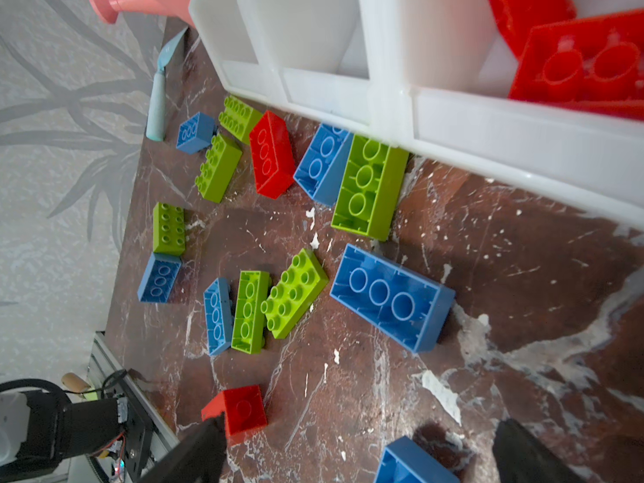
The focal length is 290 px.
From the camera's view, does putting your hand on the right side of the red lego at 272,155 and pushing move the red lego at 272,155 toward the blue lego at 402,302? No.
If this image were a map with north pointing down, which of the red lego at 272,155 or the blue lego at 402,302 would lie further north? The blue lego.
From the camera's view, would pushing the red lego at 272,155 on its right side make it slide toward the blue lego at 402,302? No.
